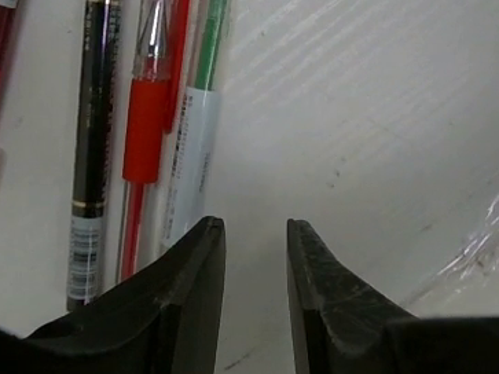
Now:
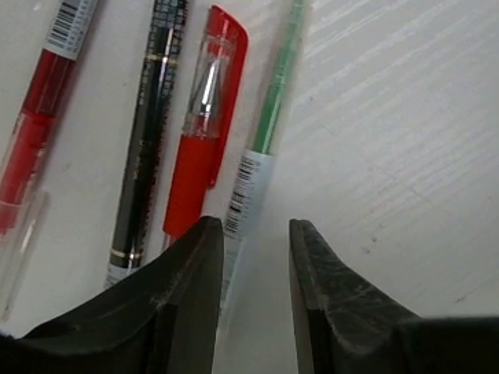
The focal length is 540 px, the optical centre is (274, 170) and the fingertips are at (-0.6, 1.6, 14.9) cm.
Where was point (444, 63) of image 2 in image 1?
out of view
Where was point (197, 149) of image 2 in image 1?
[149, 92]
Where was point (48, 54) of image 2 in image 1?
out of view
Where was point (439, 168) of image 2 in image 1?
[397, 97]
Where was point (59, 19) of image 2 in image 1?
out of view
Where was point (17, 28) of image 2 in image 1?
out of view
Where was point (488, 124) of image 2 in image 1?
[444, 49]
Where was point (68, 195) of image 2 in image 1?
[22, 150]
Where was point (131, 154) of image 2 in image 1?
[82, 102]
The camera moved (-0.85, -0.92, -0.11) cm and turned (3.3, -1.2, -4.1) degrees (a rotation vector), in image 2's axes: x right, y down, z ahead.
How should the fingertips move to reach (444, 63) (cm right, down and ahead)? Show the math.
Match in image 1: out of view, so can't triangulate
Estimated depth ≈ 15.7 cm
Right of the camera = (x - centre x) · depth / focal length = (444 - 274) · 15.7 / 540 = 4.9 cm
Down from the camera = (y - centre y) · depth / focal length = (63 - 170) · 15.7 / 540 = -3.1 cm
From the fingertips = (right, down, depth) - fingertips = (4.9, -3.1, 15.7) - (-0.6, 1.6, 14.9) = (5.5, -4.7, 0.8) cm
Between the fingers? no
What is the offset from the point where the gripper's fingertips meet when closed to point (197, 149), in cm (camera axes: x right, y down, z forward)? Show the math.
Match in image 1: (149, 92)
Lens distortion: small
Corrected for the turn = (149, 92) rotated by (-3.3, 1.2, 4.1) degrees = (166, 116)
Shift in y = 116 - 149 = -33 px
Pixels from centre = 116 - 170 = -54 px
Depth = (focal length · move down - pixels from centre · move ahead) / shift = (540 · (-0.92) - (-54) · (-0.11)) / (-33) = (-496.8 - 5.94) / (-33) = -502.74 / (-33) = 15.2 cm
Right of the camera = (x - centre x) · depth / focal length = (197 - 274) · 15.2 / 540 = -2.2 cm
Down from the camera = (y - centre y) · depth / focal length = (149 - 170) · 15.2 / 540 = -0.6 cm
From the fingertips = (right, down, depth) - fingertips = (-2.2, -0.6, 15.2) - (-0.6, 1.6, 14.9) = (-1.6, -2.2, 0.3) cm
Between the fingers? no
